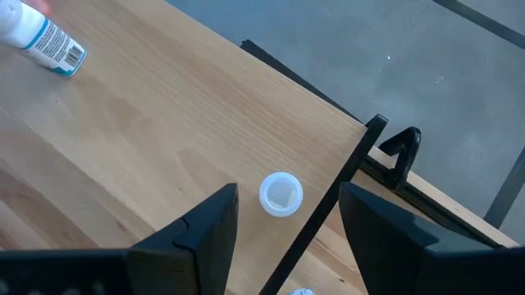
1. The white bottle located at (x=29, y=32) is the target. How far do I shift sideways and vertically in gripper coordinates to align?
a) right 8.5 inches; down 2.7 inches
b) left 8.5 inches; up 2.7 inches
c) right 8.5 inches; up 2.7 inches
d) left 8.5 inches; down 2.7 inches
b
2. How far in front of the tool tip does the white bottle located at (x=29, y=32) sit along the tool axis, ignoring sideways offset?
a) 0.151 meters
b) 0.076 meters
a
